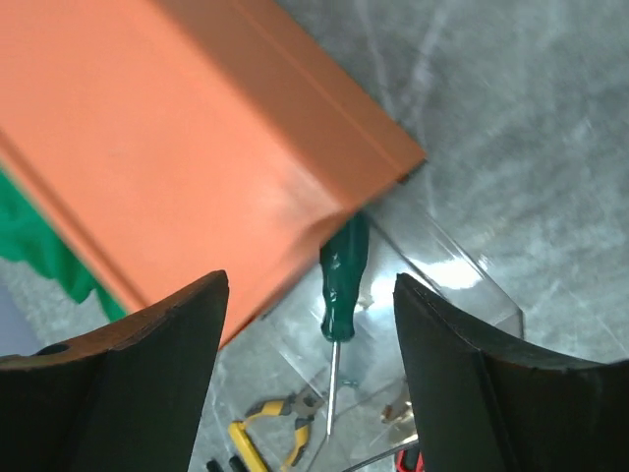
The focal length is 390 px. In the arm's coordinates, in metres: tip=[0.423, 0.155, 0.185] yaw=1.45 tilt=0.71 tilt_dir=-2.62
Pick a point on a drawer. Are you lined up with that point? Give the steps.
Drawer: at (461, 284)
Going straight down, the gripper lands at: (419, 195)
Error right in the image ≈ 0.036 m
Error up in the image ≈ -0.067 m
Image right, in the arm's axes = (cos(yaw), sin(yaw)) = (cos(1.45), sin(1.45)) = (0.121, 0.993)
Image up, in the arm's axes = (-sin(yaw), cos(yaw)) = (-0.993, 0.121)
Move = error right * image right + error up * image up = 0.036 * (0.121, 0.993) + (-0.067) * (-0.993, 0.121) = (0.071, 0.028) m
Target = tip + move = (0.423, 0.155) + (0.071, 0.028) = (0.494, 0.183) m
Length of the move = sqrt(0.071^2 + 0.028^2) = 0.076 m
Lined up (within 0.02 m)? 0.076 >= 0.02, so no
